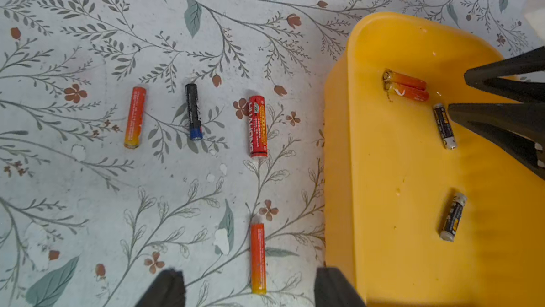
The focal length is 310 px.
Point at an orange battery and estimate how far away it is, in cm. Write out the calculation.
Pixel: (137, 105)
Edges: (131, 148), (139, 87)
Apparent span = √((139 - 131)² + (148 - 87)²) = 62 px
Real span ≈ 4.4 cm
Depth = focal length · real span / apparent span = 310 · 4.4 / 62 = 22.0 cm
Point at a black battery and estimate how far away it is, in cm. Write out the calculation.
Pixel: (457, 207)
Edges: (446, 240), (460, 193)
Apparent span = √((460 - 446)² + (240 - 193)²) = 49 px
Real span ≈ 4.3 cm
Depth = focal length · real span / apparent span = 310 · 4.3 / 49 = 27.2 cm
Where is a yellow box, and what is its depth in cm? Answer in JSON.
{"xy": [478, 306], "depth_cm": 24.6}
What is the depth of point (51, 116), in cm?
21.9
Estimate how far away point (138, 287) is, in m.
0.198
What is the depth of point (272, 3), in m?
0.301
